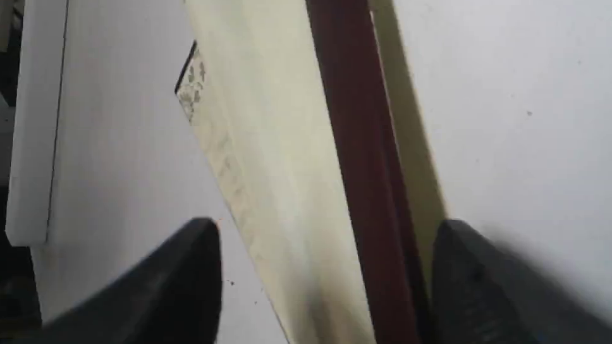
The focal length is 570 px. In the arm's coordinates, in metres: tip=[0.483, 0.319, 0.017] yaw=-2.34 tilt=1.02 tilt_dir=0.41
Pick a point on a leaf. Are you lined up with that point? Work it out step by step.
Leaf: pixel (270, 116)
Where the gripper would land if lowered vertically: (393, 251)
Offset right in the image: about -0.064 m
Offset up in the image: about 0.030 m
Image right, in the arm's axes = (cos(yaw), sin(yaw)) = (cos(-2.34), sin(-2.34)) = (-0.696, -0.718)
Image up, in the arm's axes = (-sin(yaw), cos(yaw)) = (0.718, -0.696)
Move = offset right * image right + offset up * image up = -0.064 * (-0.696, -0.718) + 0.030 * (0.718, -0.696) = (0.066, 0.025) m
Goal = tip + move = (0.483, 0.319) + (0.066, 0.025) = (0.549, 0.344) m
Distance to move = sqrt(0.066^2 + 0.025^2) = 0.071 m
Lined up (within 0.02 m)? 0.071 >= 0.02, so no
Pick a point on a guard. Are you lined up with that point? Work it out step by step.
Guard: pixel (346, 85)
Where the gripper would land if lowered vertically: (393, 251)
Offset right in the image: about -0.017 m
Offset up in the image: about 0.038 m
Image right, in the arm's axes = (cos(yaw), sin(yaw)) = (cos(-2.34), sin(-2.34)) = (-0.696, -0.718)
Image up, in the arm's axes = (-sin(yaw), cos(yaw)) = (0.718, -0.696)
Move = offset right * image right + offset up * image up = -0.017 * (-0.696, -0.718) + 0.038 * (0.718, -0.696) = (0.039, -0.014) m
Goal = tip + move = (0.483, 0.319) + (0.039, -0.014) = (0.522, 0.305) m
Distance to move = sqrt(0.039^2 + (-0.014)^2) = 0.041 m
Lined up (within 0.02 m)? 0.041 >= 0.02, so no
